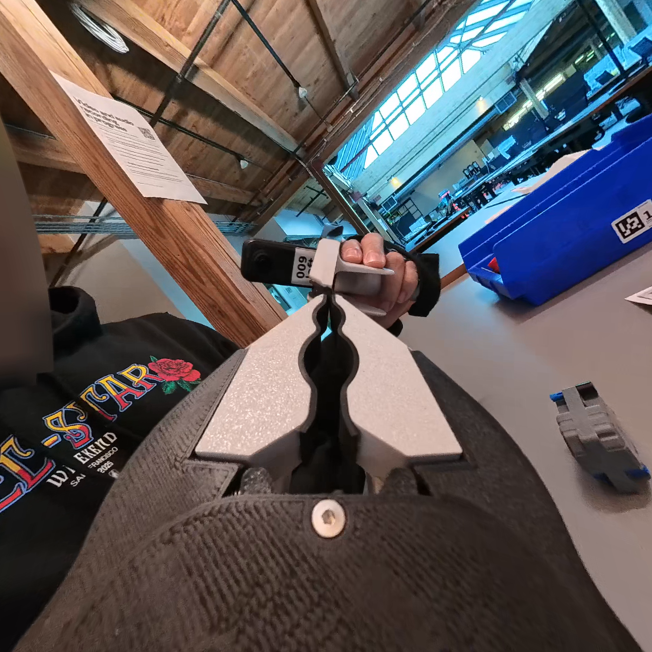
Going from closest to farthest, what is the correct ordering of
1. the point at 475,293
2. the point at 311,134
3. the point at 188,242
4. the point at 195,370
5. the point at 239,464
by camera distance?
the point at 239,464 → the point at 195,370 → the point at 475,293 → the point at 188,242 → the point at 311,134

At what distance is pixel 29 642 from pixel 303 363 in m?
0.070

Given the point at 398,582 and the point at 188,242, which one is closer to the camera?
the point at 398,582

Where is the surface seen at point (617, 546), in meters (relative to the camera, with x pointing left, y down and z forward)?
(-0.141, 0.106, 0.137)

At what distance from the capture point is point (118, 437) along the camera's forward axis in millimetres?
248

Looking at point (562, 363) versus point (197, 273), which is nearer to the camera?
point (562, 363)

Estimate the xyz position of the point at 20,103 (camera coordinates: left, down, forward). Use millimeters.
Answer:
(2299, -1680, 2115)

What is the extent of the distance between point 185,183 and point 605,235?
3.868 feet

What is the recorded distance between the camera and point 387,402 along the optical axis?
7.7cm

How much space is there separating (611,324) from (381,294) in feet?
0.708

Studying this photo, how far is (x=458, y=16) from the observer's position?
4031 millimetres

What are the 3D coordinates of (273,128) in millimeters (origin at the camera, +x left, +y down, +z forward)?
(730, -2743, 3862)

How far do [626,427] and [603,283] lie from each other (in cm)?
22.0

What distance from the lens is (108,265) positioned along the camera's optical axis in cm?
334.2

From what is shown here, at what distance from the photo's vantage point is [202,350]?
1.313 feet

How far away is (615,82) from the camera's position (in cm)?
303.9

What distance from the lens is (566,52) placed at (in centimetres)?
427.4

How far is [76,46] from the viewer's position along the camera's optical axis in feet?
6.652

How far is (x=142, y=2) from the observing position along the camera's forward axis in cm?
206.6

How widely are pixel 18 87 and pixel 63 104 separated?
20.5 cm

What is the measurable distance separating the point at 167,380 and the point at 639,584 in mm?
375

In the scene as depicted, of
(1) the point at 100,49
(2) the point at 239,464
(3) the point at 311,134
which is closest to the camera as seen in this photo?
(2) the point at 239,464
